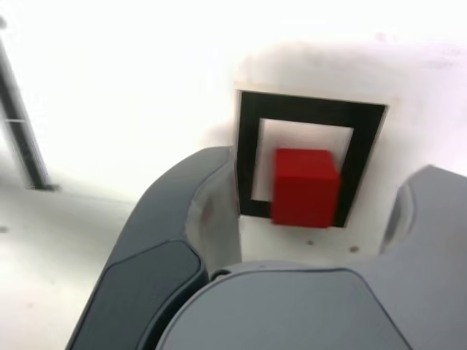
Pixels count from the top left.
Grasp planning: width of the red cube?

40 millimeters

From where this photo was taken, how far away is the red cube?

175 millimeters

